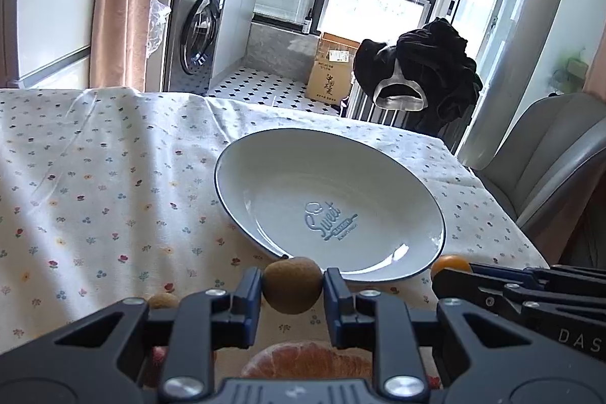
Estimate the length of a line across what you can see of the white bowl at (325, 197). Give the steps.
Real size ~ 20.6 cm
Opposite edges: (216, 164), (443, 242)
Size in pixels = sqrt((443 - 216)**2 + (242 - 164)**2) = 240 px
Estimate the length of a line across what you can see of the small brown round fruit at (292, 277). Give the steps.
Real size ~ 2.2 cm
Opposite edges: (292, 258), (292, 314)
Size in pixels = 314 - 258 = 56 px
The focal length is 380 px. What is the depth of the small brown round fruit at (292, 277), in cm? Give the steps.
Depth = focal length * real size / size in pixels = 380 * 2.2 / 56 = 14.9 cm
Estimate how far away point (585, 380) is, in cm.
4.8
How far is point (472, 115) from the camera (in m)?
1.292
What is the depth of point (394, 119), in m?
1.304
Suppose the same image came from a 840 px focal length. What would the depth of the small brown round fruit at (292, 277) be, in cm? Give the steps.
Depth = focal length * real size / size in pixels = 840 * 2.2 / 56 = 33.0 cm
